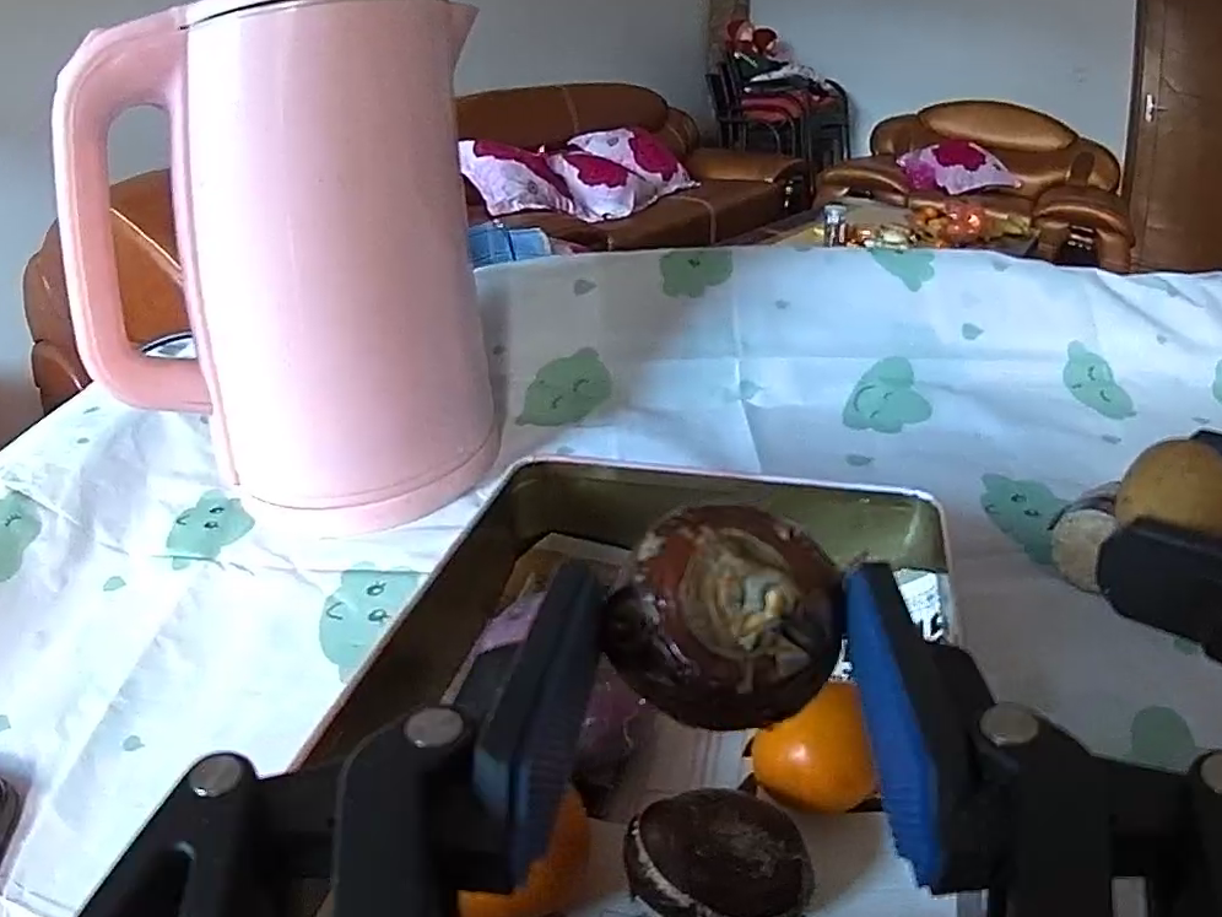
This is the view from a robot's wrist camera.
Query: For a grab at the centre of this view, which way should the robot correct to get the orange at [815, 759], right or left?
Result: Right.
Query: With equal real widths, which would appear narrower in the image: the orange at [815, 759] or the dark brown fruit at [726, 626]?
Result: The orange.
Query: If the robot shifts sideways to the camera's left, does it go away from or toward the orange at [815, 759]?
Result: Away from.
